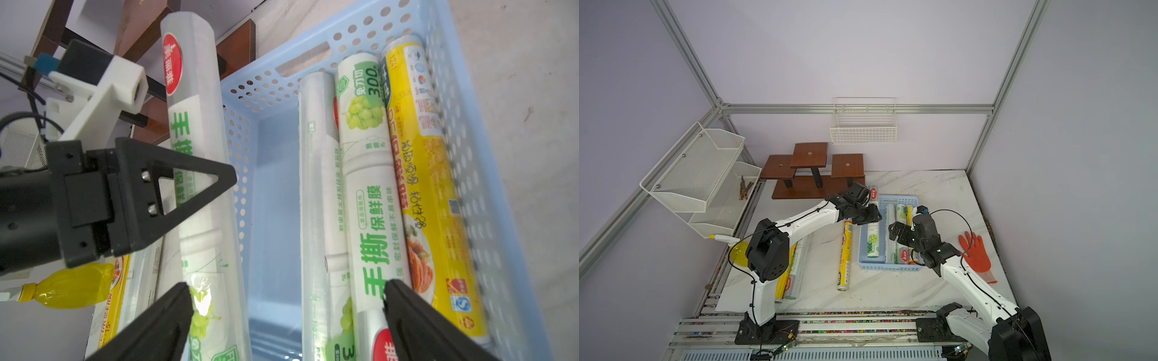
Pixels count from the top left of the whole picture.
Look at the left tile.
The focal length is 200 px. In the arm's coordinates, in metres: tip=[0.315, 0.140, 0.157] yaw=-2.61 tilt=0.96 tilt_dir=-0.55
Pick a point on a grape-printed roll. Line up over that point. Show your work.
Grape-printed roll: pixel (366, 187)
Where the gripper would land: (350, 275)
Error right in the picture ≈ 0.023 m
Error up in the picture ≈ 0.068 m
Picture right, in the arm's axes = (cos(yaw), sin(yaw)) = (cos(-2.61), sin(-2.61)) = (-0.862, -0.507)
Picture up, in the arm's axes = (-sin(yaw), cos(yaw)) = (0.507, -0.862)
Move = error right × picture right + error up × picture up = 0.023 × (-0.862, -0.507) + 0.068 × (0.507, -0.862) = (0.015, -0.070) m
New position = tip + move = (0.315, 0.140) + (0.015, -0.070) = (0.330, 0.070) m
Length of the move = √(0.015² + (-0.070)²) = 0.072 m
Lined up to begin with (within 0.02 m)? 0.072 ≥ 0.02, so no
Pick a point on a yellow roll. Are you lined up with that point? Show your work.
Yellow roll: pixel (431, 194)
Where the gripper would land: (350, 275)
Error right in the picture ≈ 0.068 m
Error up in the picture ≈ 0.057 m
Picture right, in the arm's axes = (cos(yaw), sin(yaw)) = (cos(-2.61), sin(-2.61)) = (-0.862, -0.507)
Picture up, in the arm's axes = (-sin(yaw), cos(yaw)) = (0.507, -0.862)
Move = error right × picture right + error up × picture up = 0.068 × (-0.862, -0.507) + 0.057 × (0.507, -0.862) = (-0.030, -0.084) m
New position = tip + move = (0.315, 0.140) + (-0.030, -0.084) = (0.285, 0.056) m
Length of the move = √((-0.030)² + (-0.084)²) = 0.089 m
Lined up (within 0.02 m)? 0.089 ≥ 0.02, so no
